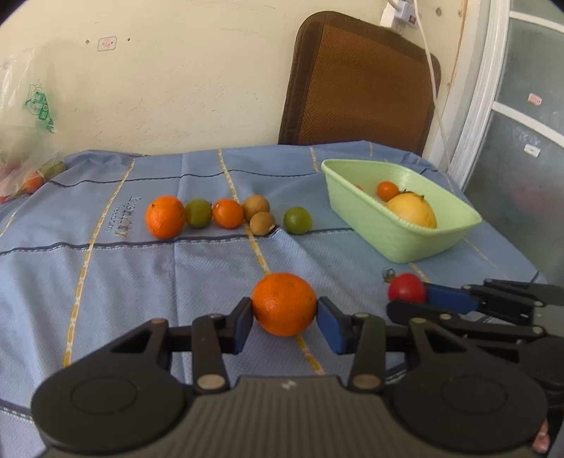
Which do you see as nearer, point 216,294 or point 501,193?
point 216,294

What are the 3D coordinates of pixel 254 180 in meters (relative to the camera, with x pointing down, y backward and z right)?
(-0.083, -0.346, -0.046)

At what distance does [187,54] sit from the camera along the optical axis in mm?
317

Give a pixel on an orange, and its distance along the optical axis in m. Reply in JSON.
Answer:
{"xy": [283, 303], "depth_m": 0.138}

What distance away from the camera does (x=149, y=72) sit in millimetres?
312

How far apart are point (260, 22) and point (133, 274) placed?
16.54 inches

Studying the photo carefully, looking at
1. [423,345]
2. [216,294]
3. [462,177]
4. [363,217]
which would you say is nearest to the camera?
[423,345]

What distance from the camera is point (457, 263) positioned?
27.1cm

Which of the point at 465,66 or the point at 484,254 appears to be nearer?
the point at 484,254

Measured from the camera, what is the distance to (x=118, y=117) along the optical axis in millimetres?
337

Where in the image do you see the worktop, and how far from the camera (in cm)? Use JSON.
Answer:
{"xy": [105, 282], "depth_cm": 16.7}

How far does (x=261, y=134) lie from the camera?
0.455 metres

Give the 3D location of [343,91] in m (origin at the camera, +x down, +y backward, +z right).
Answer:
(-0.283, -0.426, 0.103)

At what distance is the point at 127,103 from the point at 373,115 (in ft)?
1.534

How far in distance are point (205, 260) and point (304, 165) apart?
0.921ft

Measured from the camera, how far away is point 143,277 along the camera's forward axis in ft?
0.592

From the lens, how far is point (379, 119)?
0.489 meters

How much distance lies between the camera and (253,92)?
0.399m

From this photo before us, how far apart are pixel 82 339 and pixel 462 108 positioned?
801 millimetres
